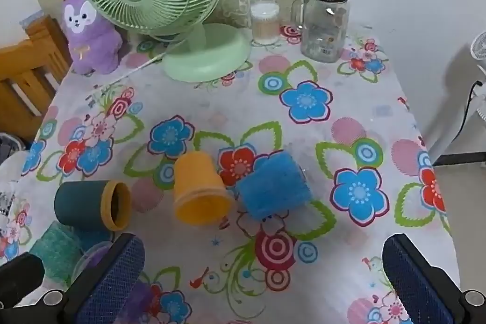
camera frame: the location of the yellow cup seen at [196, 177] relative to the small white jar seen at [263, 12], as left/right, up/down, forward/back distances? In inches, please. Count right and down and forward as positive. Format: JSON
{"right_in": -3.0, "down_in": 11.5, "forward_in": -7.0}
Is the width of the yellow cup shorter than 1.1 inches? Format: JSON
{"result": false}
